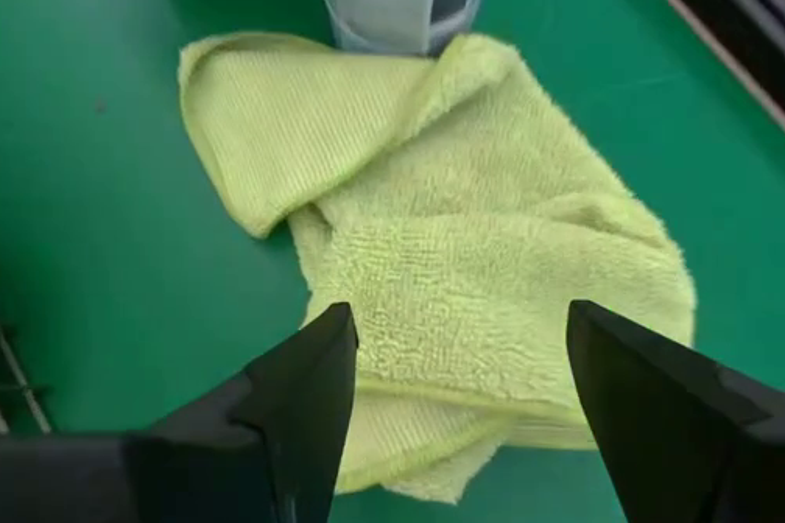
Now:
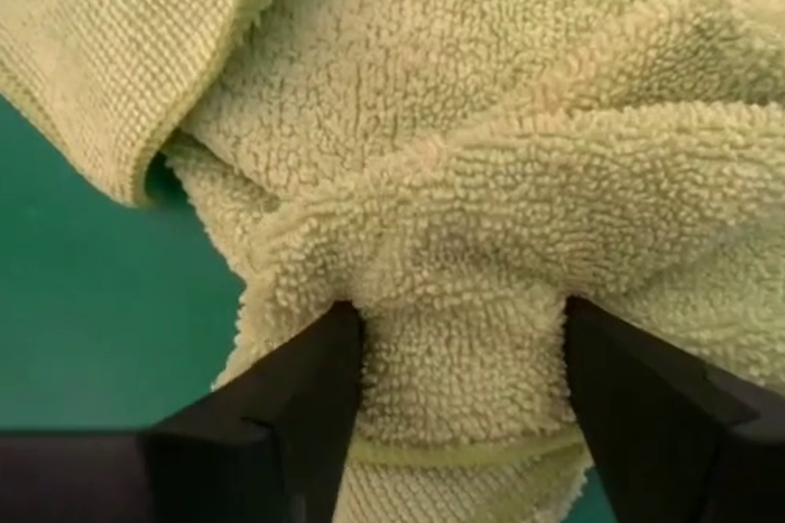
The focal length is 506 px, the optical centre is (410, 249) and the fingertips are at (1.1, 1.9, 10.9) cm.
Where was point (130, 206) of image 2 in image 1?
[256, 236]
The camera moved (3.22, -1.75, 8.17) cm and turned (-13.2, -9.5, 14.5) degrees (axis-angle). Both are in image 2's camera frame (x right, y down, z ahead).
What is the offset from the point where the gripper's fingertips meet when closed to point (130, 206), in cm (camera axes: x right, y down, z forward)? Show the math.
In image 1: (256, 236)
Lens distortion: small
Corrected for the turn = (256, 236) rotated by (13.2, 9.5, -14.5) degrees = (328, 149)
Shift in x = 328 - 130 = 198 px
Pixels from centre = 328 - 410 = -82 px
Depth = (focal length * move right - pixels from centre * move ahead) / shift = (506 * 3.22 - (-82) * 8.17) / 198 = (1629.32 - (-669.94)) / 198 = 2299.26 / 198 = 11.6 cm
Right of the camera = (x - centre x) * depth / focal length = (130 - 410) * 11.6 / 506 = -6.4 cm
Down from the camera = (y - centre y) * depth / focal length = (206 - 249) * 11.6 / 506 = -1.0 cm
Offset = (right, down, depth) - fingertips = (-6.4, -1.0, 11.6) - (1.1, 1.9, 10.9) = (-7.5, -2.9, 0.7) cm
Is that point where the fingertips would close? no
